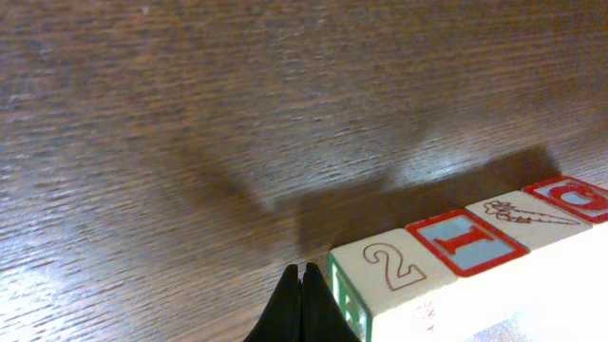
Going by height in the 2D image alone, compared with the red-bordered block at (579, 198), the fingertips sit lower.
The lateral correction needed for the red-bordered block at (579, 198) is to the right.
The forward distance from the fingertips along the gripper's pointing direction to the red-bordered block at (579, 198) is 37 mm.
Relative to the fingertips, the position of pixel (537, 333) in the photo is lower.
